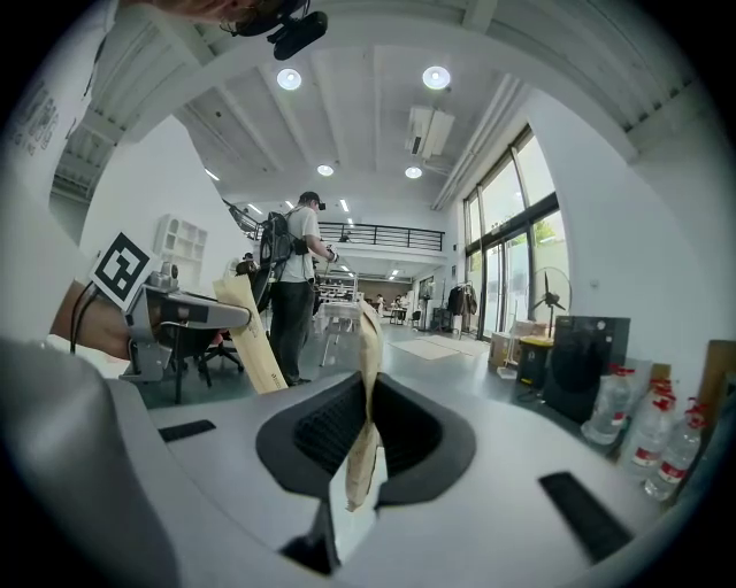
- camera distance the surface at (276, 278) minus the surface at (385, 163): -4.04 metres
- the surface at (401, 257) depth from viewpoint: 5.90 metres
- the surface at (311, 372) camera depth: 1.67 metres
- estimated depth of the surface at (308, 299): 1.34 metres
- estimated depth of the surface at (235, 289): 0.19 metres
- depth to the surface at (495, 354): 2.19 metres
